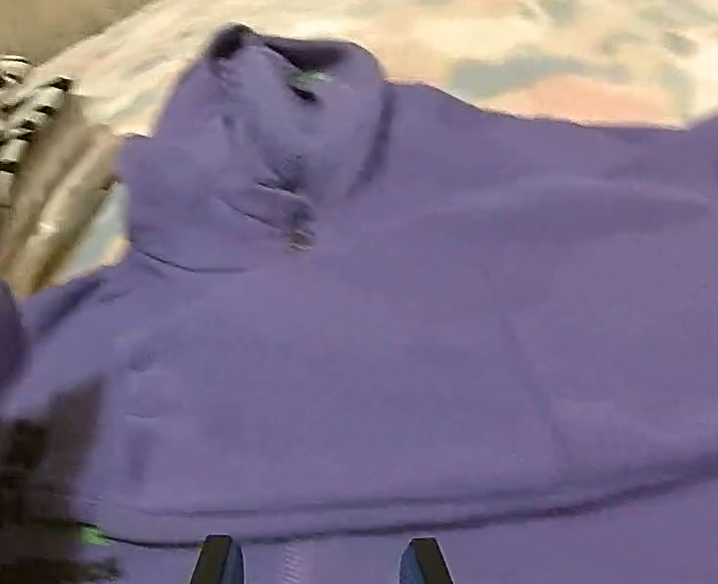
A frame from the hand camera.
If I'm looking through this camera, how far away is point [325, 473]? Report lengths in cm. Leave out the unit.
22.5

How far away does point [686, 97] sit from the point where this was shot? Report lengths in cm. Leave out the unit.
35.1

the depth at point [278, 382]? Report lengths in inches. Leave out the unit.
10.2

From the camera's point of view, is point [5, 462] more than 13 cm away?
yes

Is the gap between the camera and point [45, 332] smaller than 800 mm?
yes

